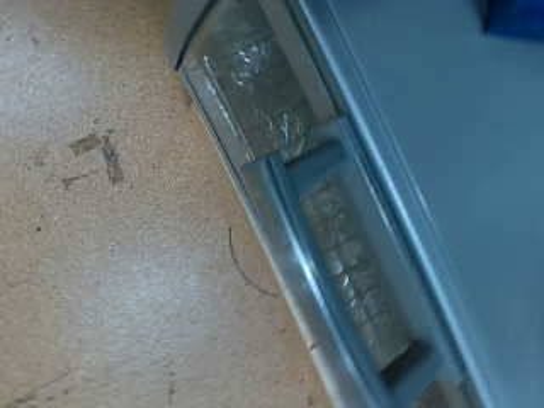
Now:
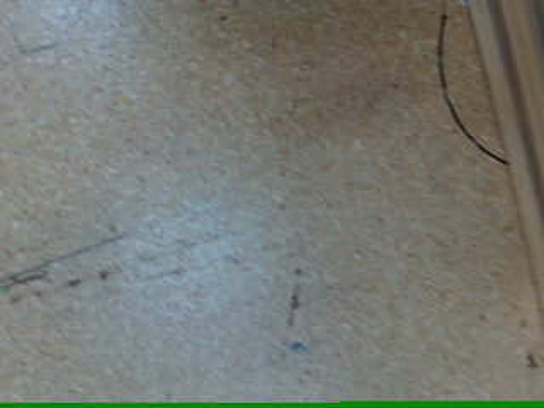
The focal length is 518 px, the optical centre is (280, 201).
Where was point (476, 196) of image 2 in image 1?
[264, 316]
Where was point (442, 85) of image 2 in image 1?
[236, 263]
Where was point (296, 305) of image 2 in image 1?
[172, 392]
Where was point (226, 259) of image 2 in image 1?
[131, 373]
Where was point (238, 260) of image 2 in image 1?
[137, 373]
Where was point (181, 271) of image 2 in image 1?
[106, 384]
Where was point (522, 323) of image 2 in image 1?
[301, 380]
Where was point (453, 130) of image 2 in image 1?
[244, 284]
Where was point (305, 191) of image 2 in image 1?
[169, 330]
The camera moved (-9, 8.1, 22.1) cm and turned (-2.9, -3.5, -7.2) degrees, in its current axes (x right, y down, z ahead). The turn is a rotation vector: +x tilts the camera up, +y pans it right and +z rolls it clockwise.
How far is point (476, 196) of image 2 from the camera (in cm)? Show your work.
Same point in image 1: (264, 316)
Lens distortion: small
Corrected for the turn = (264, 316) rotated by (2.9, 3.5, 7.2) degrees = (283, 288)
Parallax in x = 283 - 476 = -193 px
Pixels from centre = 283 - 280 = 3 px
Depth = (focal length * move right - pixels from centre * move ahead) / parallax = (518 * (-9) - 3 * 22.1) / (-193) = (-4662 - 66.3) / (-193) = -4728.3 / (-193) = 24.5 cm
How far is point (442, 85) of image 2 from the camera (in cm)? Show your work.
Same point in image 1: (236, 263)
Lens distortion: small
Corrected for the turn = (236, 263) rotated by (2.9, 3.5, 7.2) degrees = (262, 232)
Parallax in x = 262 - 442 = -180 px
Pixels from centre = 262 - 280 = -18 px
Depth = (focal length * move right - pixels from centre * move ahead) / parallax = (518 * (-9) - (-18) * 22.1) / (-180) = (-4662 - (-397.8)) / (-180) = -4264.2 / (-180) = 23.7 cm
